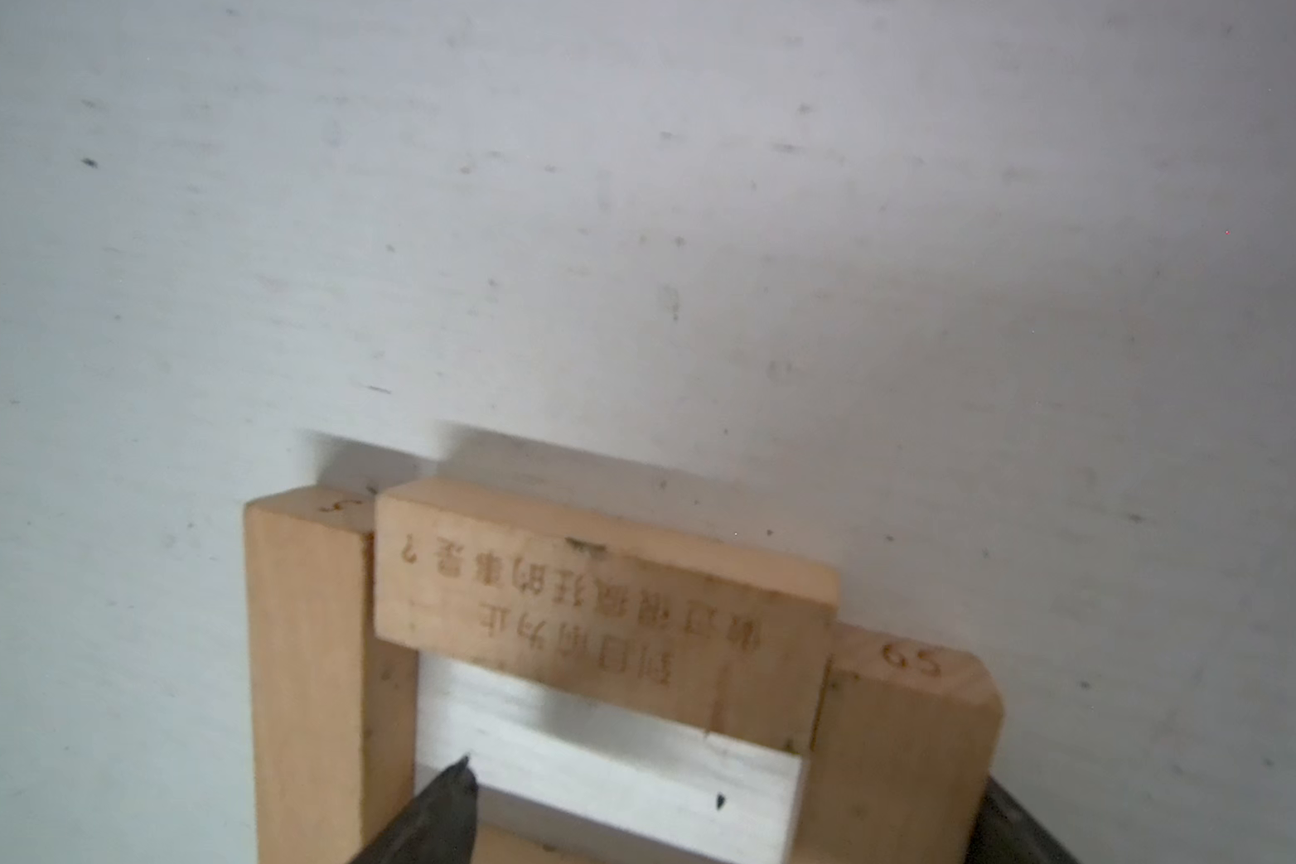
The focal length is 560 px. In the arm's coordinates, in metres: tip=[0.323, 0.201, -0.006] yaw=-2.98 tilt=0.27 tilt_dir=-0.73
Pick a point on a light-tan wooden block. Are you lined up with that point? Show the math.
Light-tan wooden block: pixel (679, 625)
Where the gripper would land: (703, 803)
Gap right in the picture ≈ -0.001 m
Gap up in the picture ≈ 0.039 m
Picture right, in the arm's axes = (cos(yaw), sin(yaw)) = (cos(-2.98), sin(-2.98)) = (-0.987, -0.161)
Picture up, in the arm's axes = (-sin(yaw), cos(yaw)) = (0.161, -0.987)
Move = gap right × picture right + gap up × picture up = -0.001 × (-0.987, -0.161) + 0.039 × (0.161, -0.987) = (0.007, -0.038) m
Goal = tip + move = (0.323, 0.201) + (0.007, -0.038) = (0.330, 0.163) m
Distance to move = √(0.007² + (-0.038)²) = 0.039 m
Lined up (within 0.02 m)? 0.039 ≥ 0.02, so no
